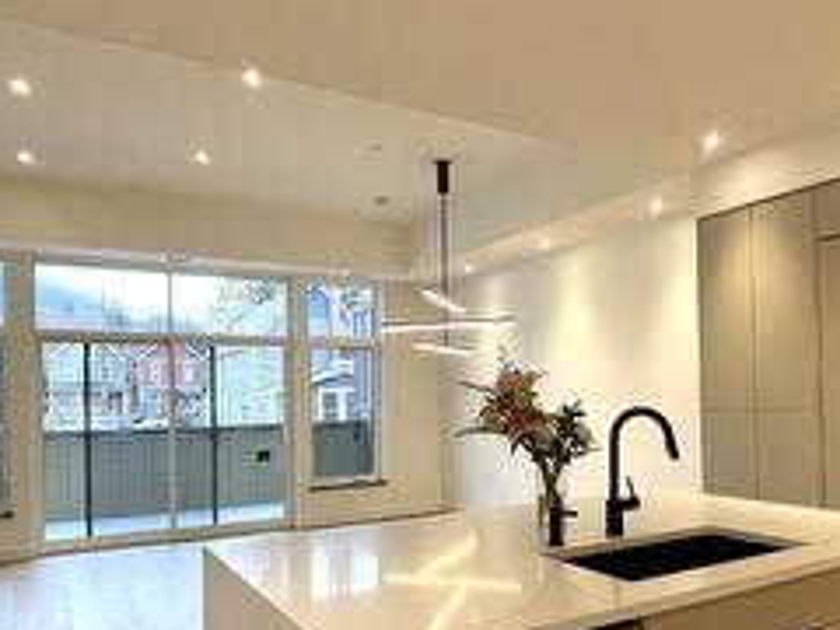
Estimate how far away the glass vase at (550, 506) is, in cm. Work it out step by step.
Edges: (551, 464), (551, 548)
Physical span: about 24.8 cm
Span in pixels = 548 - 464 = 84 px
Focal length: about 740 px
Depth = focal length * physical span / span in pixels = 740 * 24.8 / 84 = 218.5 cm
